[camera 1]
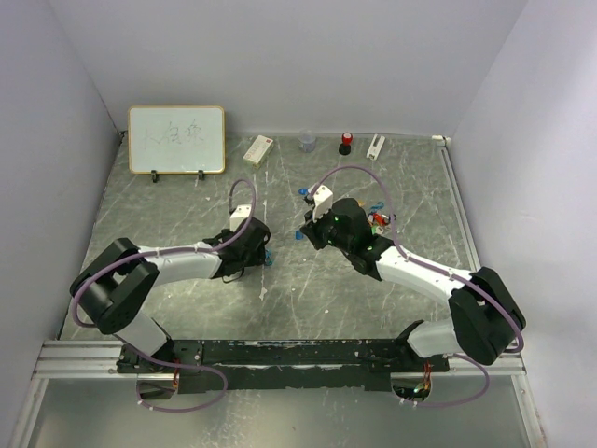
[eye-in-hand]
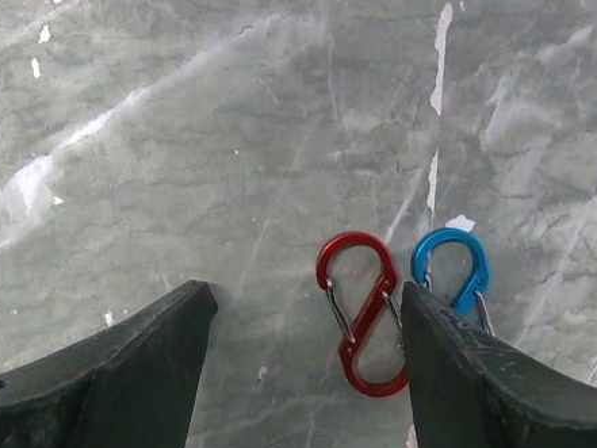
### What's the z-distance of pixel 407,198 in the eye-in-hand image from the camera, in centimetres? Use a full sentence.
Looking through the camera, pixel 407,198 in the eye-in-hand image is about 15.5 cm away.

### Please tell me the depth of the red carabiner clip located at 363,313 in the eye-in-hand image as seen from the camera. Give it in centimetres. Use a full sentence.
From where the picture was taken, the red carabiner clip located at 363,313 in the eye-in-hand image is about 15.5 cm away.

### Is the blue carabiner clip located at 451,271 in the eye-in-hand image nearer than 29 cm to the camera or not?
Yes

